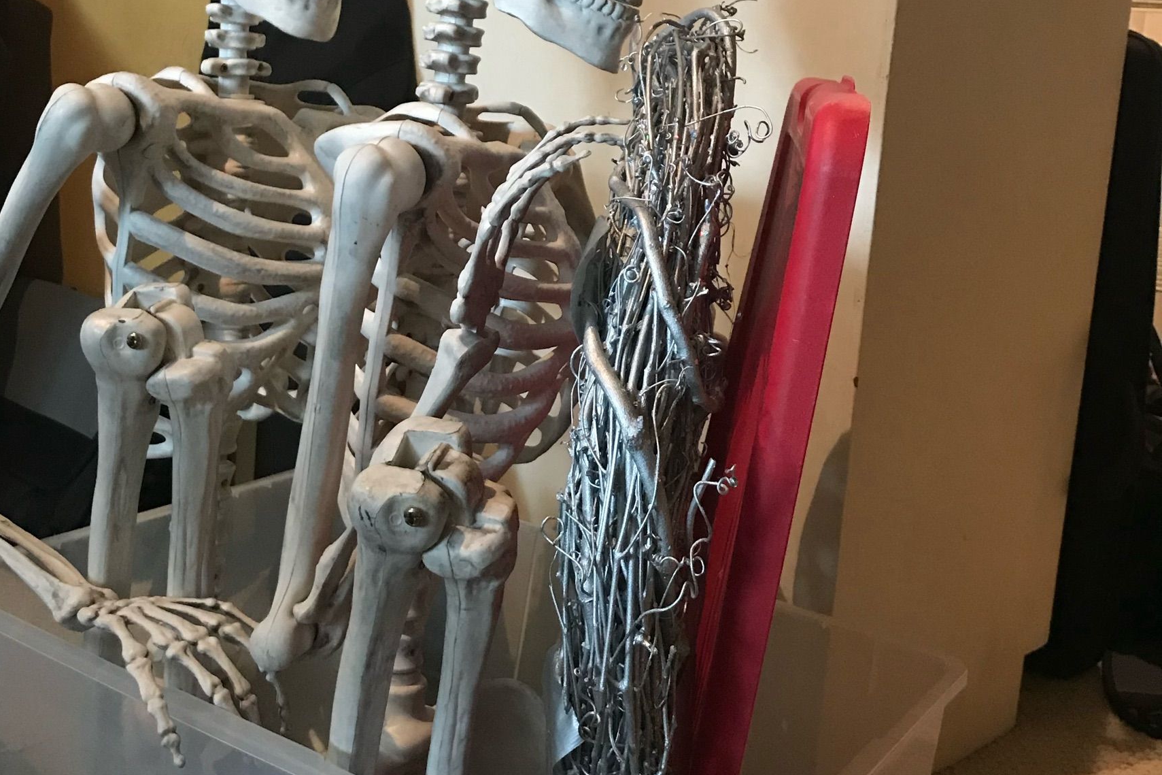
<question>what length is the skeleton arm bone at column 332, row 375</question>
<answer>~0.34m.</answer>
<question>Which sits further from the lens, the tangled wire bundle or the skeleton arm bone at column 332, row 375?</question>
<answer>The skeleton arm bone.</answer>
